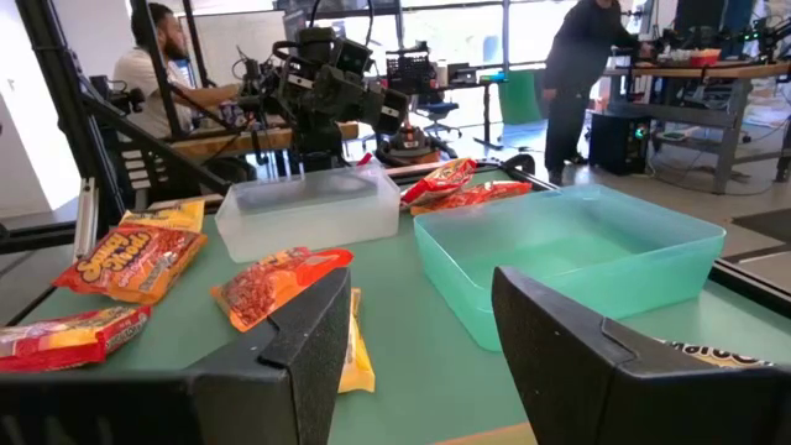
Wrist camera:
Suppose a toy car drives from the teal bin at <577, 228> straight to the photo's left side. Does it have to cross the middle of the photo?
Answer: yes
If you guide a person facing the camera toward the teal bin at <577, 228> by clock directions, with 12 straight ahead, is it closer to 3 o'clock or 9 o'clock?
Answer: 9 o'clock
